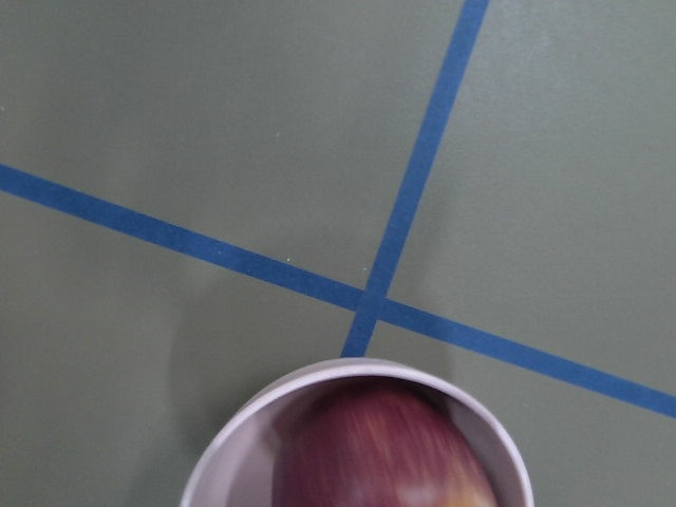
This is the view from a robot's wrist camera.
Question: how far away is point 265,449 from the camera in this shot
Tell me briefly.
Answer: I'd say 0.198 m.

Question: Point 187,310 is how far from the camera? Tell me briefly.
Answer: I'd say 0.205 m.

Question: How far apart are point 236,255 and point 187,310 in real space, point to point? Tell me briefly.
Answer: Looks like 0.031 m.

